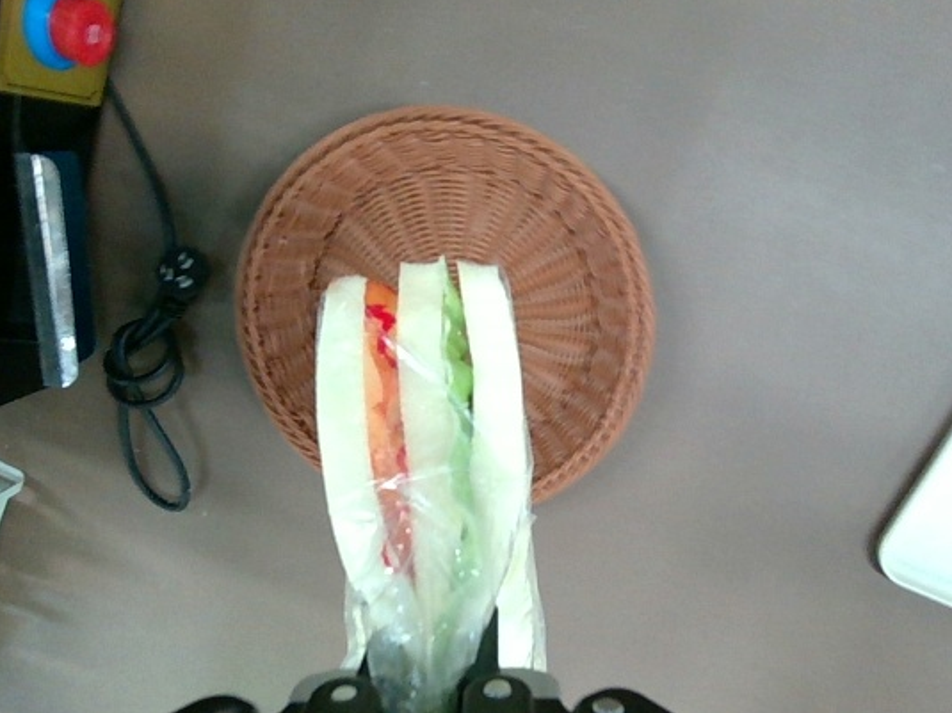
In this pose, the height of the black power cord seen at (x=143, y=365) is 0.030 m.
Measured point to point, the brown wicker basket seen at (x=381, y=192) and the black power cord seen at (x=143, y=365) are 0.247 m apart.
